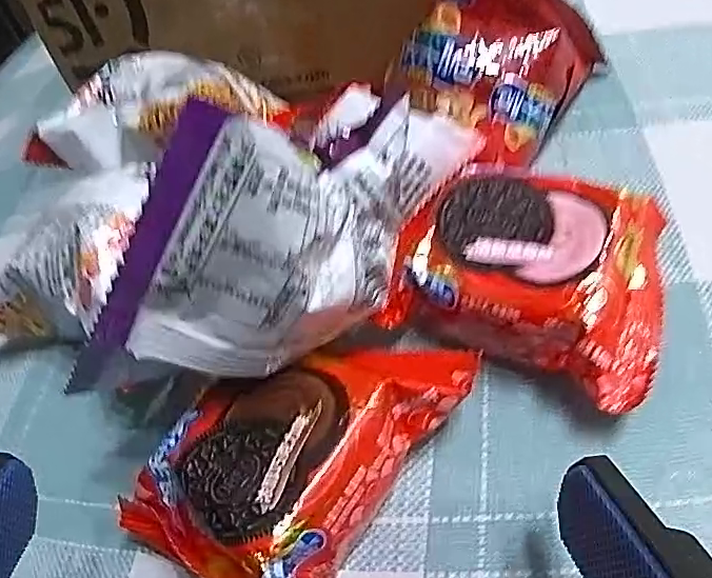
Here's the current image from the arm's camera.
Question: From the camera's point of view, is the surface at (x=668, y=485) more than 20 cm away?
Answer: Nope

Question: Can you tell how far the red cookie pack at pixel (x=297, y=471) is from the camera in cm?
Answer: 13.2 cm

